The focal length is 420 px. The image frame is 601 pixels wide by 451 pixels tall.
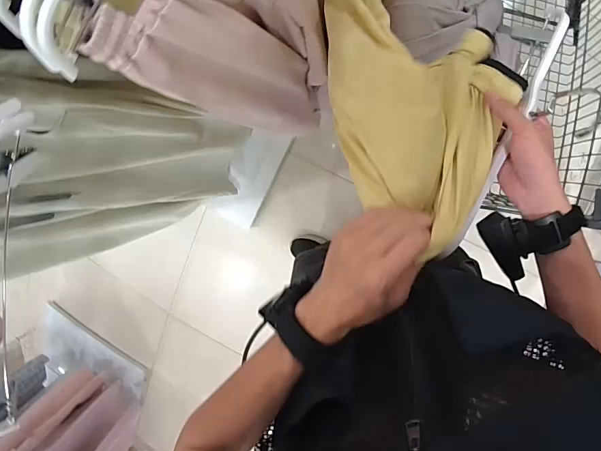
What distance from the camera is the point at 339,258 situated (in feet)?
1.155

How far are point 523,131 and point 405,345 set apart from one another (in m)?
0.220

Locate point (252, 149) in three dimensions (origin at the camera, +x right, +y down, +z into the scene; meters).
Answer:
(-0.161, -0.247, 1.365)

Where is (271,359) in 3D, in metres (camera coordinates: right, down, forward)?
(-0.030, 0.124, 0.376)

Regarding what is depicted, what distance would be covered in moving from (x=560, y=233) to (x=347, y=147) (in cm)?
23.0

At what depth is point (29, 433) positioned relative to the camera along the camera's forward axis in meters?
1.167

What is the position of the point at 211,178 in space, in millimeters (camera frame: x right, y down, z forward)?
(-273, -139, 1251)

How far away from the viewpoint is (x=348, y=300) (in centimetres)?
34.8

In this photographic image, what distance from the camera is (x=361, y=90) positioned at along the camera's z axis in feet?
1.254

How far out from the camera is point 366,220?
347 mm

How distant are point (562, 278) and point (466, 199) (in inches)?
4.89

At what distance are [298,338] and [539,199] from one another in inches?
10.28

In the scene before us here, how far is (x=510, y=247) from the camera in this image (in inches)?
14.69

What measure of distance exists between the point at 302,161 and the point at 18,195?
96.4 centimetres

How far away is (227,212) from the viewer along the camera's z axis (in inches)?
57.01

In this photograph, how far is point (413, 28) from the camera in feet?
1.567

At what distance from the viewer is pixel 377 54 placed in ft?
1.173
